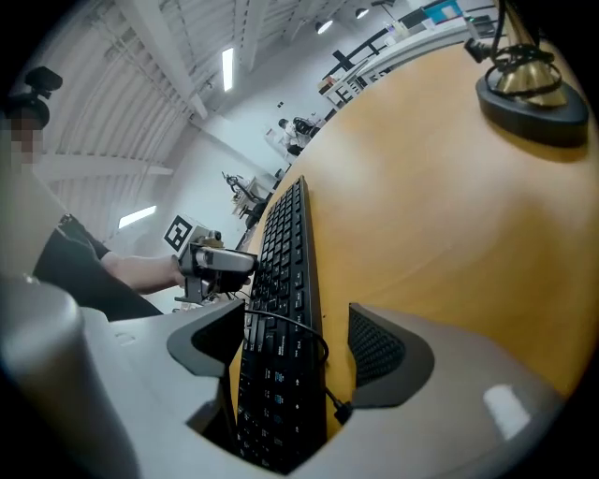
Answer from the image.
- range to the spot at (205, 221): 3.7 m
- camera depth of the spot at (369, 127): 0.2 m
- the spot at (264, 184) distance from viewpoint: 3.9 m
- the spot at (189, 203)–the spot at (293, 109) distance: 4.0 m
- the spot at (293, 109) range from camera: 3.4 m
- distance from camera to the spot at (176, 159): 2.8 m
